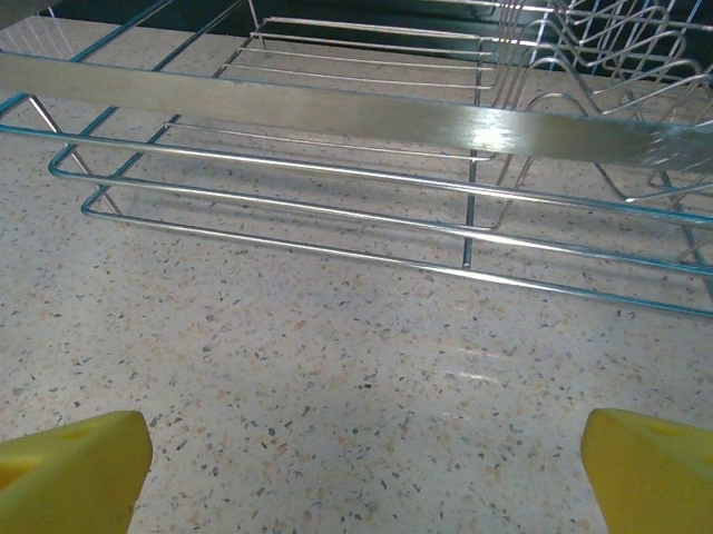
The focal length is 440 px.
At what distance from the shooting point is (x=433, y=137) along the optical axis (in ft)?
0.484

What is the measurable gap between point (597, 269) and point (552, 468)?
117 millimetres

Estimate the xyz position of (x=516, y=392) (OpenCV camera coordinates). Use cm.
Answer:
(6.8, 5.2, 18.5)

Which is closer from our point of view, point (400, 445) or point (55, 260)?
point (400, 445)

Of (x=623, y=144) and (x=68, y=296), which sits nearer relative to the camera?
(x=623, y=144)

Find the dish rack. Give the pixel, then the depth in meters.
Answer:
[334,111], 0.150 meters

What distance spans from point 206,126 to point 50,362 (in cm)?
20.1

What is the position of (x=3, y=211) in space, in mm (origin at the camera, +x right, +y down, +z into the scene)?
(-210, -35, 256)

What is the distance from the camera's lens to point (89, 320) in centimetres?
20.6

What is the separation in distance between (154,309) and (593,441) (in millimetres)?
192

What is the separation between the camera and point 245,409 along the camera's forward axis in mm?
178

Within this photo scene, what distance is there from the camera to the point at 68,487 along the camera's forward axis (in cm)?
7.0

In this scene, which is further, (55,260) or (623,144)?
(55,260)

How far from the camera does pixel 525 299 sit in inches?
8.62

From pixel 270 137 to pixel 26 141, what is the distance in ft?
0.564

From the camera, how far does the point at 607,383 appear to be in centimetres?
18.9

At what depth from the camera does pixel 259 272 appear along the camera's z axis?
0.228m

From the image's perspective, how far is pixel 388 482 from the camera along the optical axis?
16.0 centimetres
